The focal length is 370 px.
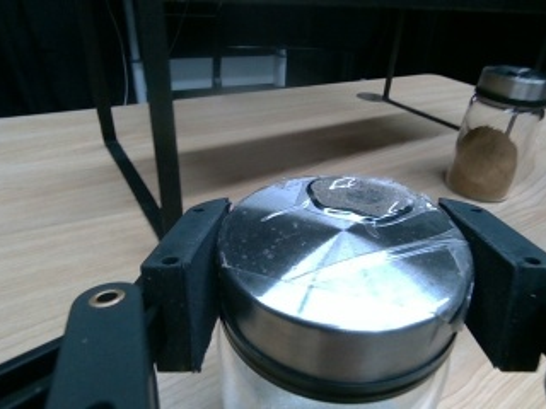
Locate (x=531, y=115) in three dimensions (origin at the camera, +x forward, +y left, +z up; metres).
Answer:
(0.244, -0.179, 0.062)

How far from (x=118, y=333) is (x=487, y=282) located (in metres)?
0.070

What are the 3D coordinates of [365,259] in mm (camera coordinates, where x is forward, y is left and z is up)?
(71, -18, -11)

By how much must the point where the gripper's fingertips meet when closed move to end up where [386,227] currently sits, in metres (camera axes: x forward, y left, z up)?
(-0.034, -0.007, 0.003)

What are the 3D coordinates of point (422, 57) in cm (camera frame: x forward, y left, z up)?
(131.9, -54.7, 54.1)

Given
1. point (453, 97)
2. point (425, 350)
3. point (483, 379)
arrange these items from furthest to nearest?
1. point (453, 97)
2. point (483, 379)
3. point (425, 350)

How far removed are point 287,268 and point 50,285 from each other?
171 millimetres

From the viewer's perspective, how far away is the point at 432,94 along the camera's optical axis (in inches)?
18.79

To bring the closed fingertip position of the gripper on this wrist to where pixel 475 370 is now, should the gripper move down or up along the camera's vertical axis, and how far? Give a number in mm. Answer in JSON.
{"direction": "down", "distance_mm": 65}

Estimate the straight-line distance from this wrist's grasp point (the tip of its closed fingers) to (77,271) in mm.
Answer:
153

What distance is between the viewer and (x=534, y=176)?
0.980ft

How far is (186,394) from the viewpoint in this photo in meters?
0.147

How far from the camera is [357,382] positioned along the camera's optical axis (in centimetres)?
6.4

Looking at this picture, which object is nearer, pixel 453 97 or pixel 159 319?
pixel 159 319

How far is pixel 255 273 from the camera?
0.071m

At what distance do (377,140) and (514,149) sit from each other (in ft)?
0.400

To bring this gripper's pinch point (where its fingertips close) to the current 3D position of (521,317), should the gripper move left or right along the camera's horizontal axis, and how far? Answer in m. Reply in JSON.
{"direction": "right", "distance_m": 0.030}

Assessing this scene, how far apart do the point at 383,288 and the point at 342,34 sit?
3.045ft

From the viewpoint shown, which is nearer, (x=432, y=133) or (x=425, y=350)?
(x=425, y=350)

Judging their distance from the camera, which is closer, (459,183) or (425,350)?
(425,350)

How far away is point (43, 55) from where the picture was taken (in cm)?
165.3

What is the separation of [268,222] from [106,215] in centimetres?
19.2

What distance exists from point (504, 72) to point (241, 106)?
9.99 inches

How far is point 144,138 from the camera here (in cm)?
33.7

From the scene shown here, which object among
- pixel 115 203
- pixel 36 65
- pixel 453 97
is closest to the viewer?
pixel 115 203

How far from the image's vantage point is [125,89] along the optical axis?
5.909 ft

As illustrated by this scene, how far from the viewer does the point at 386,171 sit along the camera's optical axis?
0.981ft
